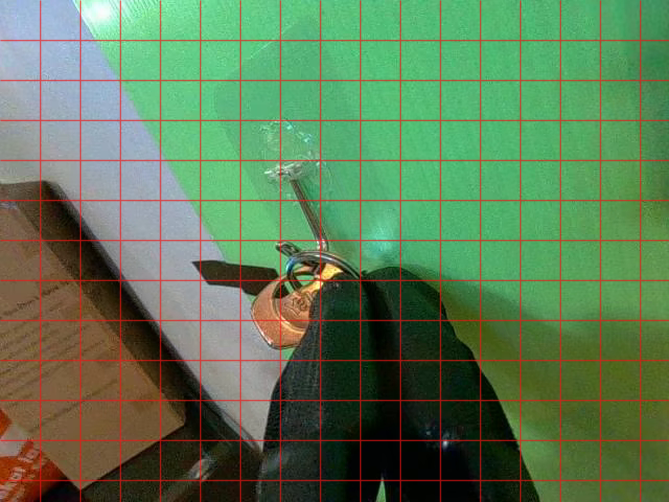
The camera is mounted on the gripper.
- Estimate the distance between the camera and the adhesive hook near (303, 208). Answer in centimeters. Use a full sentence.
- The adhesive hook near (303, 208) is at a depth of 10.5 centimetres.
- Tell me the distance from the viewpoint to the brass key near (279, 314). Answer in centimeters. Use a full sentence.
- The scene depth at the brass key near (279, 314) is 10.7 centimetres.
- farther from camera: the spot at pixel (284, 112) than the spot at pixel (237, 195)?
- no
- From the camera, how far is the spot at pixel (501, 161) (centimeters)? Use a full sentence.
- Relative to the camera, the spot at pixel (501, 161) sits at a depth of 6.6 centimetres.
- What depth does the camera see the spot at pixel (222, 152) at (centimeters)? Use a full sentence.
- The spot at pixel (222, 152) is at a depth of 12.3 centimetres.
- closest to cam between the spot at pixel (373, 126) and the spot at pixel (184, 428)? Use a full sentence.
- Checking the spot at pixel (373, 126) against the spot at pixel (184, 428), the one with less depth is the spot at pixel (373, 126).
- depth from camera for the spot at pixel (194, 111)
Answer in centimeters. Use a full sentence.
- The image puts the spot at pixel (194, 111) at a depth of 12.0 centimetres.
